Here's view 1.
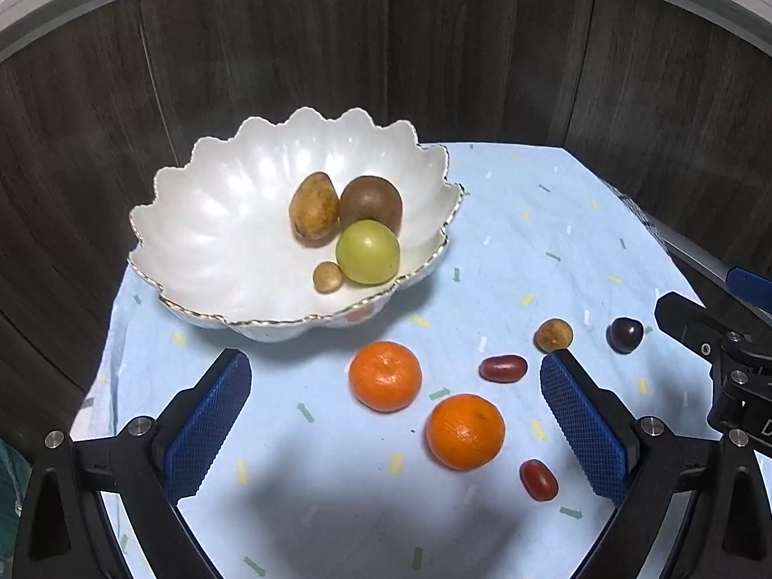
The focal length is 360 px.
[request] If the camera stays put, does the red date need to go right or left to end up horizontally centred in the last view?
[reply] left
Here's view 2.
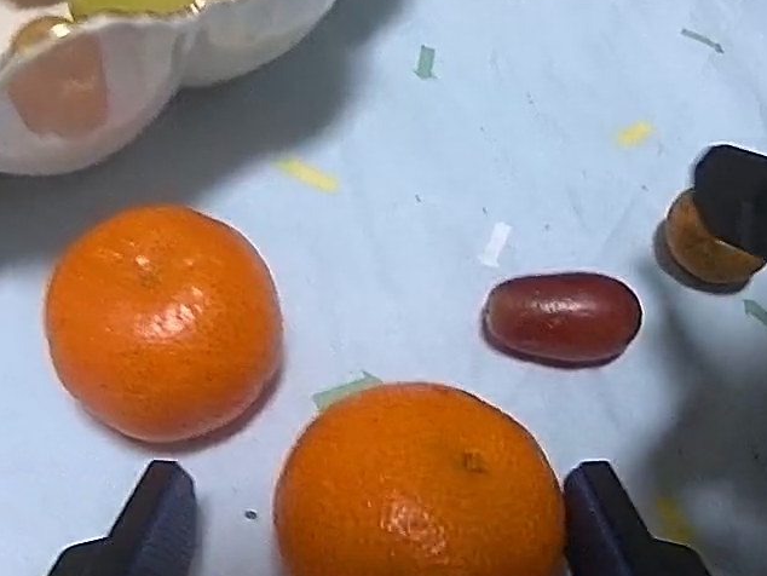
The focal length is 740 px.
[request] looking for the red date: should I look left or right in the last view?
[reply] right
